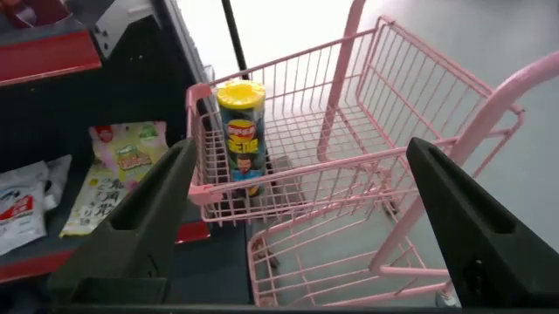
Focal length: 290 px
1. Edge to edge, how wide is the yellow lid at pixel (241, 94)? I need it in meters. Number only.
0.067
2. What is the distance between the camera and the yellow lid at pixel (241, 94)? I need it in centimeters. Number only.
39.6
